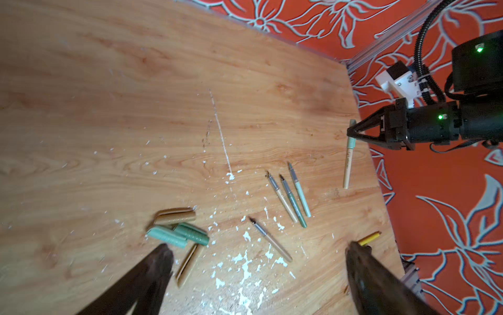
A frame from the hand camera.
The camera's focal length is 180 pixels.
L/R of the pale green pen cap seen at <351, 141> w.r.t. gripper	Right
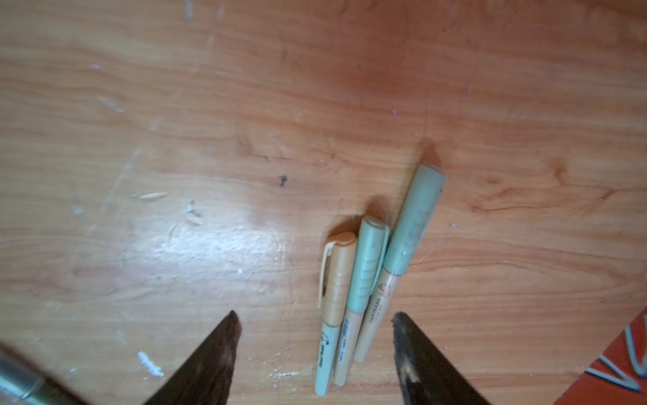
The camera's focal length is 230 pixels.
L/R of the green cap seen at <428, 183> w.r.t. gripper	Right
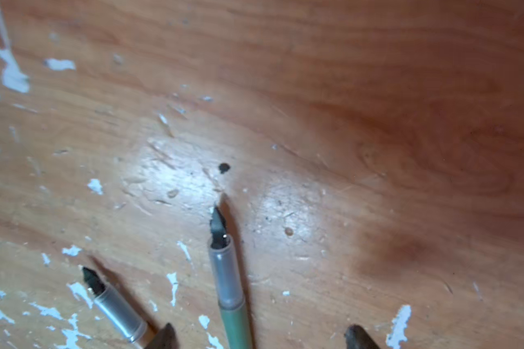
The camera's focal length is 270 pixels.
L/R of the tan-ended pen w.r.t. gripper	Left
